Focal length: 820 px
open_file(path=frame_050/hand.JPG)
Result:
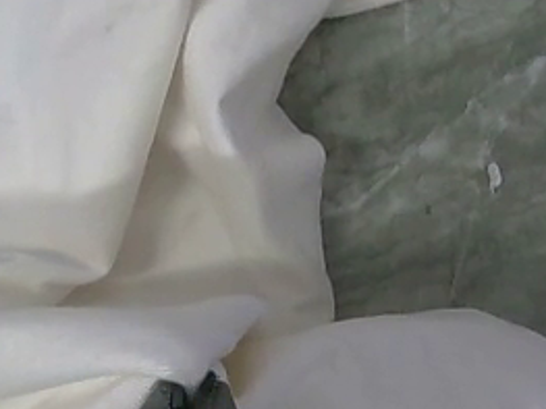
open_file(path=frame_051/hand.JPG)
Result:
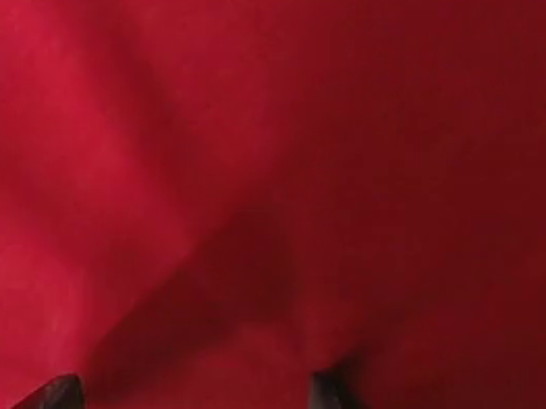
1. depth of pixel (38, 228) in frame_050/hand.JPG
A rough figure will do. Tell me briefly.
Its depth is about 25 cm.
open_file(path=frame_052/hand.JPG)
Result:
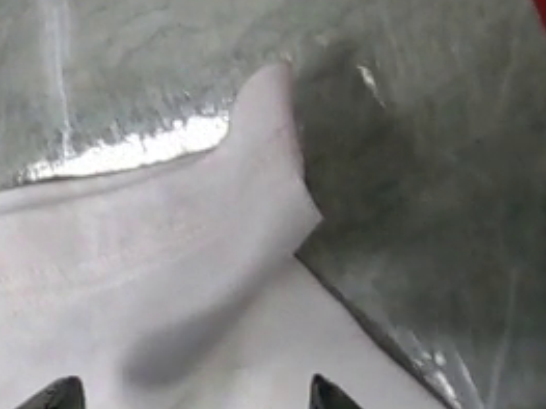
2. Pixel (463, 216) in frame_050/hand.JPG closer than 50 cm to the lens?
Yes
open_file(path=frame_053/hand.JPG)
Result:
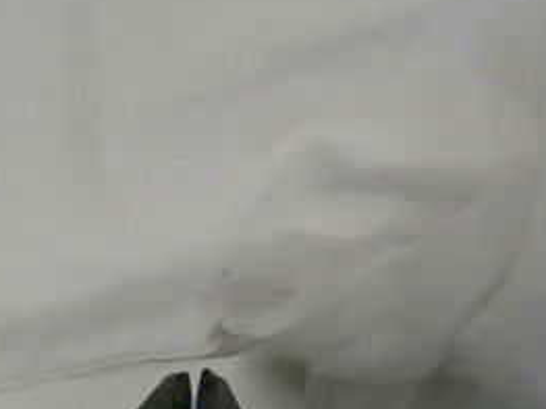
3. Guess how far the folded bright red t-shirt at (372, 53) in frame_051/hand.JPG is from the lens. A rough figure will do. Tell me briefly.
The folded bright red t-shirt at (372, 53) in frame_051/hand.JPG sits about 12 cm away.
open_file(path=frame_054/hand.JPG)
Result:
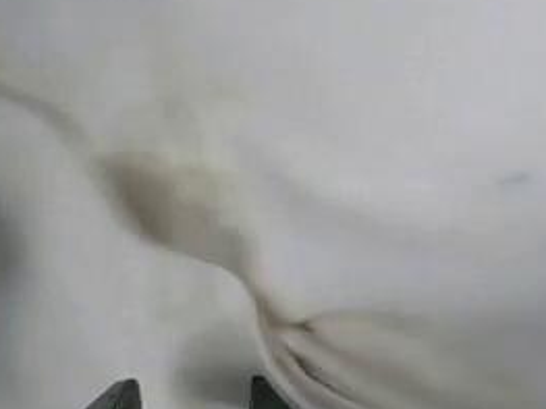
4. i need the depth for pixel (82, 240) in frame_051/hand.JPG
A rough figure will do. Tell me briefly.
That's 15 cm.
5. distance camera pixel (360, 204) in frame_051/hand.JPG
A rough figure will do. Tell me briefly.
Estimated at 13 cm.
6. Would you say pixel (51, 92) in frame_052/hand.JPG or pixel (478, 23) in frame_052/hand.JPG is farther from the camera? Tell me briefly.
Pixel (51, 92) in frame_052/hand.JPG, it's more distant.
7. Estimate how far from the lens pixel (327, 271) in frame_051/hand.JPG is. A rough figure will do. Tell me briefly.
Approximately 14 cm.
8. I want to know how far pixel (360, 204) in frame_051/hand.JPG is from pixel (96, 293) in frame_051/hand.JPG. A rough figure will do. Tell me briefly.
~5 cm
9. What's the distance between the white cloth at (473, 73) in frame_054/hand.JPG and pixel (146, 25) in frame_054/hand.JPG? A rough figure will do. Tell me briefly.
7 cm
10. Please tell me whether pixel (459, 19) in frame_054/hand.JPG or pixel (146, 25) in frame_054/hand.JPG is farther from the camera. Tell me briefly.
Pixel (146, 25) in frame_054/hand.JPG is deeper.
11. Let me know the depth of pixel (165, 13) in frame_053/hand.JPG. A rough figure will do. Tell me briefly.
Roughly 15 cm.
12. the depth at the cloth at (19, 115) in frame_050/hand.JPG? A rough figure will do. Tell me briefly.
25 cm, roughly.
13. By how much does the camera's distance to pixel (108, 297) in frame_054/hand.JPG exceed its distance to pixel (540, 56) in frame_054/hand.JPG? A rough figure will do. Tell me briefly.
Estimated 6 cm.
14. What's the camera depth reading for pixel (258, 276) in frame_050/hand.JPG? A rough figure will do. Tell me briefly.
Approximately 24 cm.
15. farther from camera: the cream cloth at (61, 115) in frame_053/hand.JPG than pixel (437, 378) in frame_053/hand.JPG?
Yes
